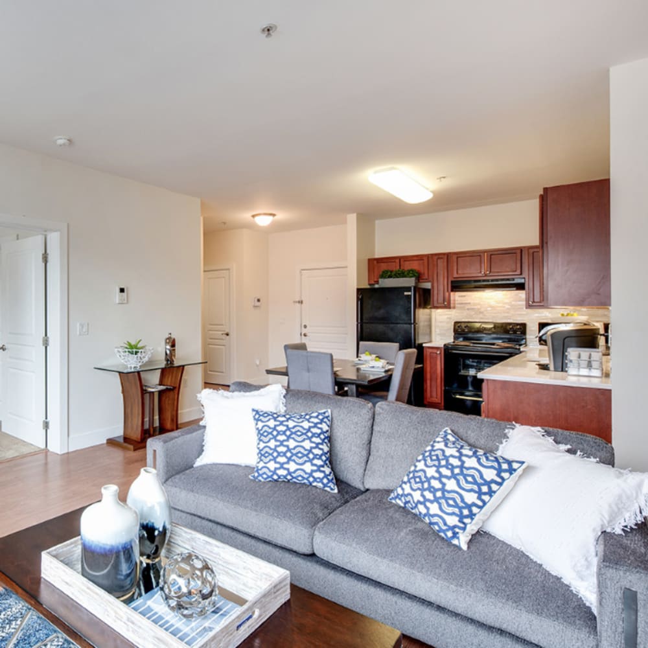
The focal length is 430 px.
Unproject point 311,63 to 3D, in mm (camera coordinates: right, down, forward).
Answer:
(-69, -1412, 2348)

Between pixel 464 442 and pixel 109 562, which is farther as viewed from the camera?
pixel 464 442

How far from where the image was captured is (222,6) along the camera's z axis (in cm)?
189

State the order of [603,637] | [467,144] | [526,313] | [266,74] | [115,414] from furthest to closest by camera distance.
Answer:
1. [526,313]
2. [115,414]
3. [467,144]
4. [266,74]
5. [603,637]

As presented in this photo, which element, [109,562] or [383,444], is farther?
[383,444]

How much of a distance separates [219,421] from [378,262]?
433cm

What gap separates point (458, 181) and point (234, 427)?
352 cm

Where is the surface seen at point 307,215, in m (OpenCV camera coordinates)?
(-0.23, -1.51, 6.01)

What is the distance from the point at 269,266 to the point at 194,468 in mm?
5433

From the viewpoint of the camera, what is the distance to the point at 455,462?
164 cm

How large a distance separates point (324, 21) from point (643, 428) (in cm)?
270

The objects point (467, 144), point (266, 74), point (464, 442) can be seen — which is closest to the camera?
point (464, 442)

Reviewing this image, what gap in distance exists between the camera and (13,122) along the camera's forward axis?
3.02 meters

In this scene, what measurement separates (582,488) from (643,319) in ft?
4.88

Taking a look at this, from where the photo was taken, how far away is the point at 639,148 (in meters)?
2.42

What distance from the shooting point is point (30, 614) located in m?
1.17

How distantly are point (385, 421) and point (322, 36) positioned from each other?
75.0 inches

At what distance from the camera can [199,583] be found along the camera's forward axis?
1.14 m

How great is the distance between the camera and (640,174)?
7.91 feet

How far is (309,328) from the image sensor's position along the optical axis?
704cm

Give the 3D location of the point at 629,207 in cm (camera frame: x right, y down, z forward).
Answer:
(172, -66, 244)

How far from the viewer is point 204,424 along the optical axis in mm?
2439

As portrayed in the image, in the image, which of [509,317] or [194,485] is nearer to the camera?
[194,485]
